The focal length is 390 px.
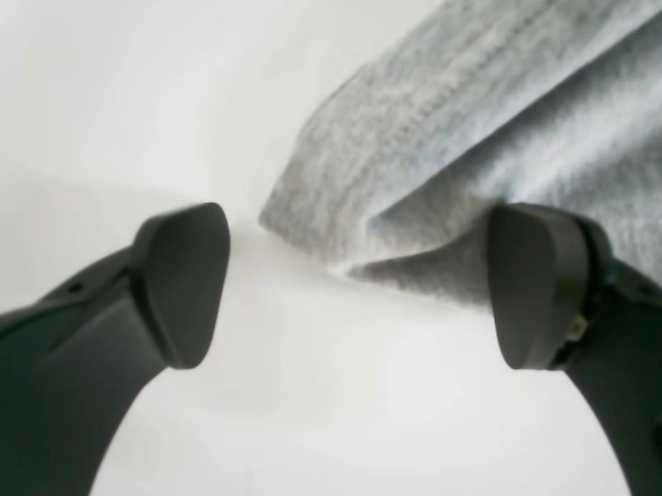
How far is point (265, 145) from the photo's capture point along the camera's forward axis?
123mm

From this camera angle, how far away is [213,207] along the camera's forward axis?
0.328ft

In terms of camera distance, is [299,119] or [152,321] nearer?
[152,321]

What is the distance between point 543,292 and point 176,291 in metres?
0.074

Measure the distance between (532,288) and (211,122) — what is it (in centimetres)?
10.3

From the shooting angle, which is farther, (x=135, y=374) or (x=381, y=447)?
(x=381, y=447)

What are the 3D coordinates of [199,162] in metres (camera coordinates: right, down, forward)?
(-0.040, -0.026, 0.125)

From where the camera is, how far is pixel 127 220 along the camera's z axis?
0.417ft

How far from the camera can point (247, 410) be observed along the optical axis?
0.124 meters

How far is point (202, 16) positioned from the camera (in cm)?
12.4

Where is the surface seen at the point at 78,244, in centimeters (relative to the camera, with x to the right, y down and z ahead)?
(-7.8, -0.1, 12.8)

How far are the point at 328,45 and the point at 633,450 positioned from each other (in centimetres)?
12.6

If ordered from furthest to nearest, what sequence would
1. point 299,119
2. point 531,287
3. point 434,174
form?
point 299,119 > point 434,174 > point 531,287

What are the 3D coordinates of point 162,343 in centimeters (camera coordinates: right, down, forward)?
(-3.5, 2.0, 8.3)

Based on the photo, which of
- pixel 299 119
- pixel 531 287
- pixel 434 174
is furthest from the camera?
pixel 299 119

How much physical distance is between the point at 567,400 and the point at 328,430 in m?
0.075

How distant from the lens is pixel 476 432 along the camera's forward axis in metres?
0.117

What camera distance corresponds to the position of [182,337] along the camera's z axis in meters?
0.088

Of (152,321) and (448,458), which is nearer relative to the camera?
(152,321)

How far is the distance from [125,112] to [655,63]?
14.8cm

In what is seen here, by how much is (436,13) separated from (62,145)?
0.396ft

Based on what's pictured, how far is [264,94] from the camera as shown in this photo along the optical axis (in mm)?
123

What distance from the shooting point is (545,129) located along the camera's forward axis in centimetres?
9.3
